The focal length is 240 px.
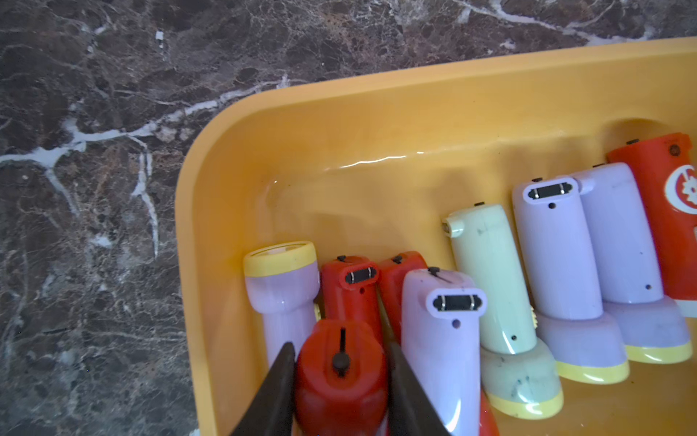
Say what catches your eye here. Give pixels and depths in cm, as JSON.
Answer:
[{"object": "red flashlight", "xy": [341, 385], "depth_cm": 7.1}]

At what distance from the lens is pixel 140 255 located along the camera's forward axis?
0.177 m

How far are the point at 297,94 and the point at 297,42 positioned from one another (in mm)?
102

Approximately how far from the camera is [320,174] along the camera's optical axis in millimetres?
179

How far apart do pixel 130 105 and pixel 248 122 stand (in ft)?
0.428

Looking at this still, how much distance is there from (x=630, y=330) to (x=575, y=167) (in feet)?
0.357

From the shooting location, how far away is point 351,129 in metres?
0.145

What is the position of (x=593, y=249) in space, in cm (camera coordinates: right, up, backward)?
(16.9, -2.1, -16.3)

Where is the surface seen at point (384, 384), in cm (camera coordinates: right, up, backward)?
(1.3, -4.8, -7.4)

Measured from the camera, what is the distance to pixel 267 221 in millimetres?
178

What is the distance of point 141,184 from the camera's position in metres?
0.178

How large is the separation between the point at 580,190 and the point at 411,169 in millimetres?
112

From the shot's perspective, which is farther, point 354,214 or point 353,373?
point 354,214

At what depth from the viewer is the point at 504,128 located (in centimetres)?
17.3

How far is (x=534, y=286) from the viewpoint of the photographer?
0.167m

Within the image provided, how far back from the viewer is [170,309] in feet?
0.584

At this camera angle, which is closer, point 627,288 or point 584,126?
point 627,288

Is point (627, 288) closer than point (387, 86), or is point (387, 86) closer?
point (387, 86)
